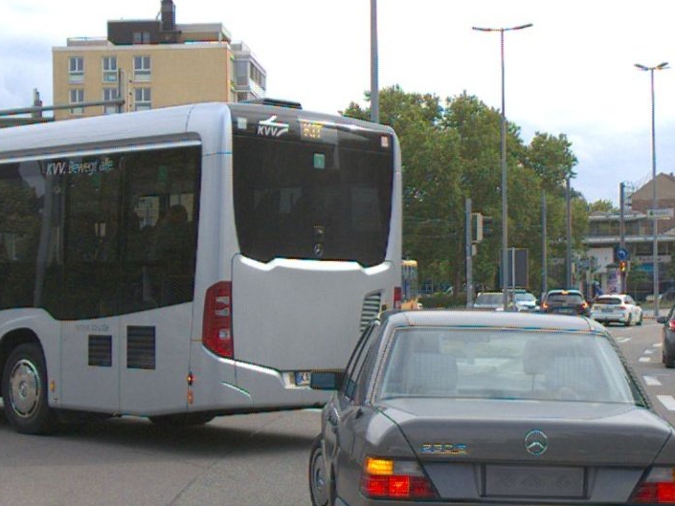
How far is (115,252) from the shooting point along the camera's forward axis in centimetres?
1555

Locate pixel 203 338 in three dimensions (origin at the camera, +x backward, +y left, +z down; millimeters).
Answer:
(-14401, 1238, 756)

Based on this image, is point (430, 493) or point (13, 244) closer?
point (430, 493)

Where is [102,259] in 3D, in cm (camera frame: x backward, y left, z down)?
(-1632, 245, 7)

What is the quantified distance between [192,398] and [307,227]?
6.19 ft

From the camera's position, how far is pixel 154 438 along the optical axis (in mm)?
16232

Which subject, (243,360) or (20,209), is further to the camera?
(20,209)

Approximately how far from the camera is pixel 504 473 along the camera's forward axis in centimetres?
656

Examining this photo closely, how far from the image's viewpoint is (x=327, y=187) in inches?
591

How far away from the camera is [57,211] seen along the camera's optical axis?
17.8m

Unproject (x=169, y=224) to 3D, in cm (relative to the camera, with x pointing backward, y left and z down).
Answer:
(-1518, 163, -26)

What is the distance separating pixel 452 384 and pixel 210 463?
23.3ft

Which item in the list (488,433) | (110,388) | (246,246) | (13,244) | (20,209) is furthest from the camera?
(20,209)

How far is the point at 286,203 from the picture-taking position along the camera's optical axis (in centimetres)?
1465

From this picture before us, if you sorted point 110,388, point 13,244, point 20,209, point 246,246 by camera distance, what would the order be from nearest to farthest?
point 246,246
point 110,388
point 13,244
point 20,209

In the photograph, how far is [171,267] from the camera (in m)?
14.6

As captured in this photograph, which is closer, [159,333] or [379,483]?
[379,483]

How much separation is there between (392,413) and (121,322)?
29.5ft

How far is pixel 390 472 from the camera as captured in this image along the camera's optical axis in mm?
6563

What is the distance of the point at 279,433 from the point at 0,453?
11.0ft

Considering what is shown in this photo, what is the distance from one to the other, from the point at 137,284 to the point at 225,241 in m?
1.51

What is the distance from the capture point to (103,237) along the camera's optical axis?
53.5ft

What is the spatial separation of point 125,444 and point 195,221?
232 centimetres
